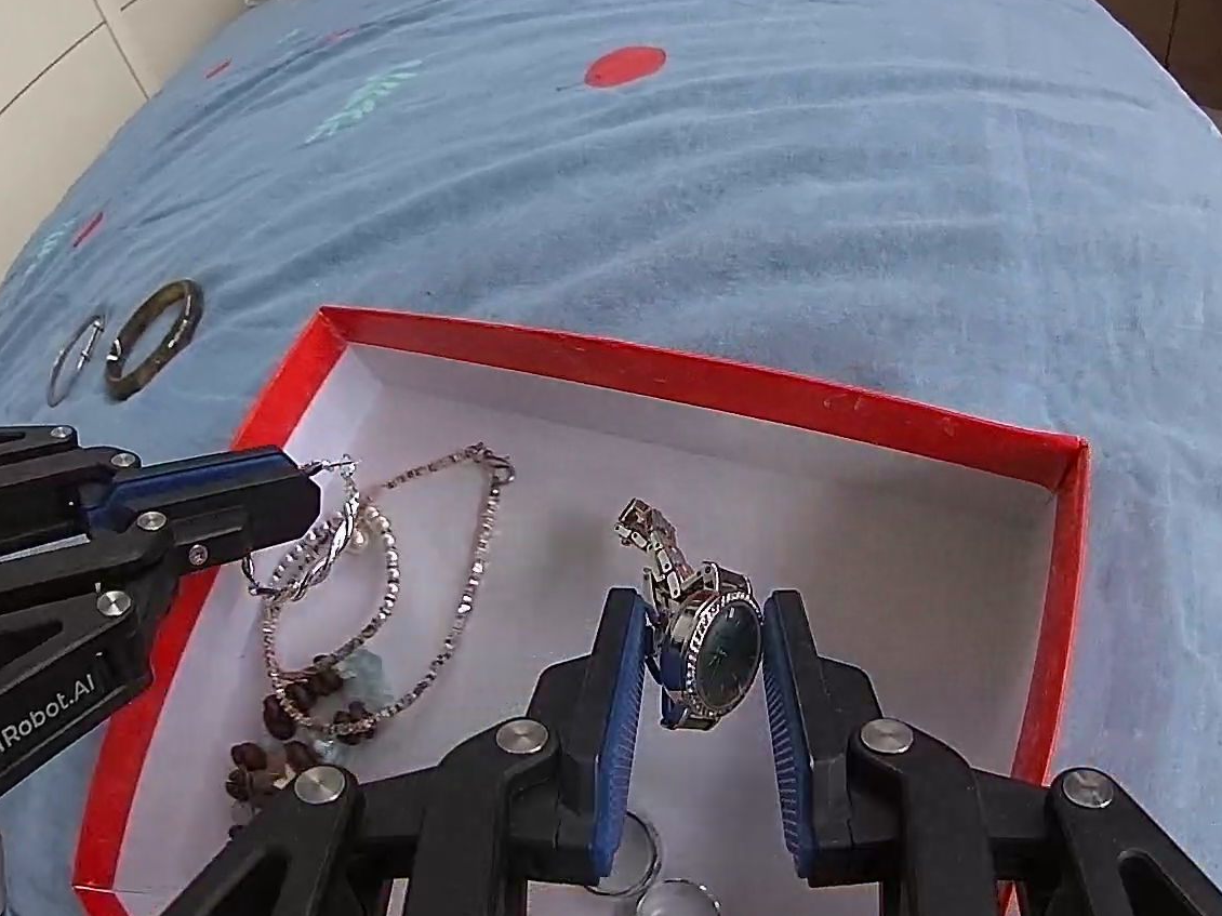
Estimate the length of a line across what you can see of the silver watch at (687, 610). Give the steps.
Actual span ≈ 1.9 cm
Endpoints: (649, 619), (755, 595)
Span in pixels = sqrt((755 - 649)^2 + (619 - 595)^2) = 109 px
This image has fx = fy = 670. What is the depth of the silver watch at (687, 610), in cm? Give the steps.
Depth = focal length * actual span / span in pixels = 670 * 1.9 / 109 = 11.7 cm
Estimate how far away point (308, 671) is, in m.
0.15
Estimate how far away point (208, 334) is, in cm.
24.6
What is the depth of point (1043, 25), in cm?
30.9
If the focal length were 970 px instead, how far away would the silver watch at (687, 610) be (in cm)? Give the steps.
Depth = focal length * actual span / span in pixels = 970 * 1.9 / 109 = 16.9 cm
